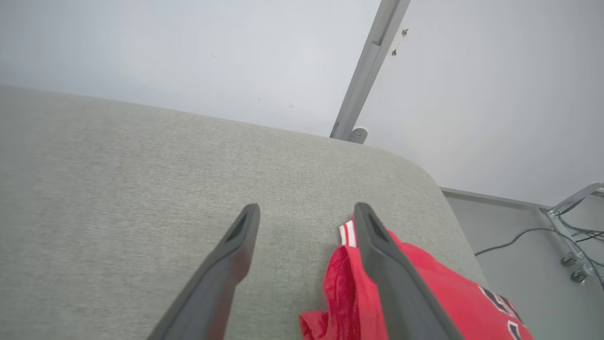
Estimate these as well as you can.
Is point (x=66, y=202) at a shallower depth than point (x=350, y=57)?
Yep.

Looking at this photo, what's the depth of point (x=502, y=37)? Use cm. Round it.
Around 48 centimeters.

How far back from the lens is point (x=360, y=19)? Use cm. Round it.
Around 40 centimeters.

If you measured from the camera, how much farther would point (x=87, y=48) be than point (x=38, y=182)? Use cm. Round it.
Around 17 centimeters.

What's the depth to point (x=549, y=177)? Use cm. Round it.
Around 87 centimeters.

